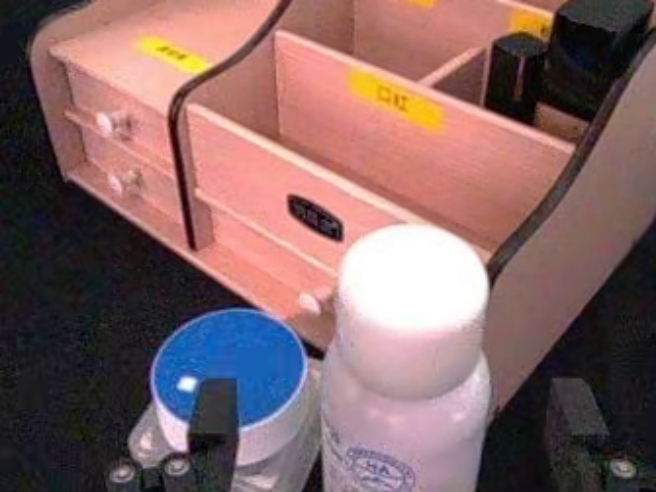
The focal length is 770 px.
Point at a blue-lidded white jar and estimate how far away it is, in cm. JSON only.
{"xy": [247, 345], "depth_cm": 27.5}
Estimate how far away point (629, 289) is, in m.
0.374
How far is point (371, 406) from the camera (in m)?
0.184
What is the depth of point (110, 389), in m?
0.326
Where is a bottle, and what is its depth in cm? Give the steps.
Location: (408, 393)
Edge pixels: (322, 394), (490, 394)
Apparent span = 490 - 322 = 168 px
True span ~ 4.2 cm
Depth = focal length * true span / apparent span = 770 * 4.2 / 168 = 19.2 cm
